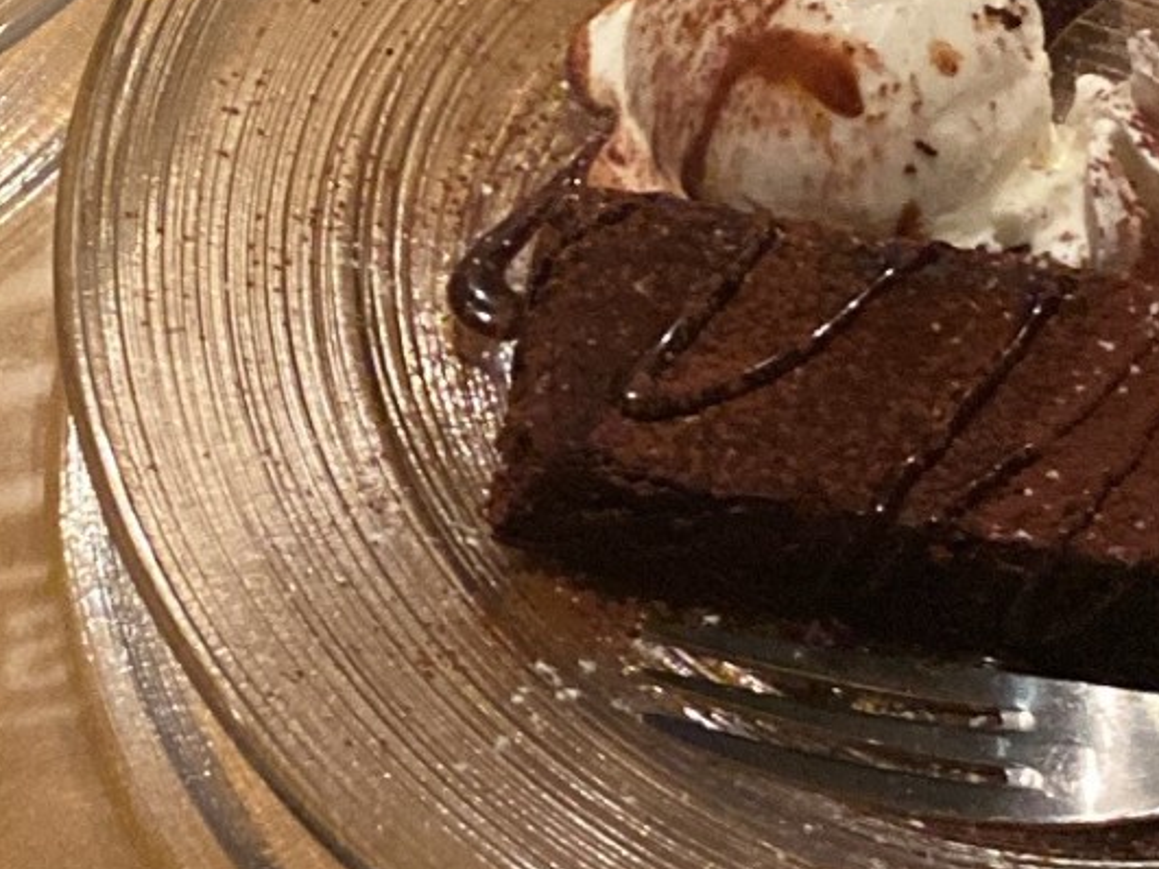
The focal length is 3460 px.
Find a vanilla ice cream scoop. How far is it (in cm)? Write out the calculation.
Position in the image: (852, 73)
Endpoints: (599, 16), (1112, 149)
Size in the image = sqrt((1112 - 599)^2 + (149 - 16)^2) = 530 px
Real size ≈ 6.5 cm
Distance = focal length * real size / size in the image = 3460 * 6.5 / 530 = 42.4 cm
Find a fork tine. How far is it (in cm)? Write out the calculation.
Position in the image: (863, 776)
Endpoints: (644, 717), (1066, 815)
Size in the image = sqrt((1066 - 644)^2 + (815 - 717)^2) = 433 px
Real size ≈ 4.7 cm
Distance = focal length * real size / size in the image = 3460 * 4.7 / 433 = 37.6 cm
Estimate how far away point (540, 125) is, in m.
0.432
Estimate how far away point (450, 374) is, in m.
0.408
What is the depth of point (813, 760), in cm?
38.1
